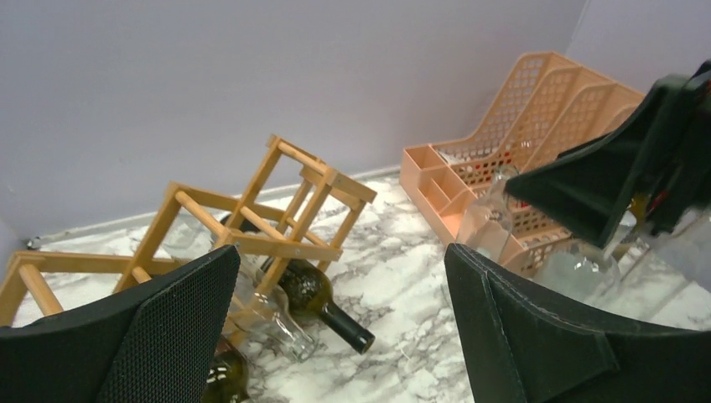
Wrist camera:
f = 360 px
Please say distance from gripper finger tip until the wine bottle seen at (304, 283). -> Approximately 35.3 cm.
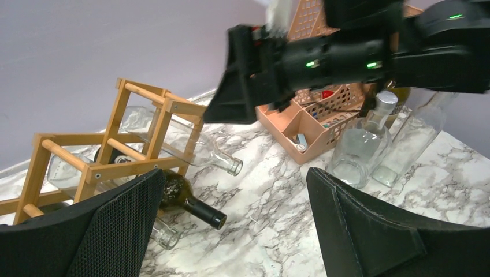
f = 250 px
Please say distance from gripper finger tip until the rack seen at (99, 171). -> Approximately 24.8 cm.
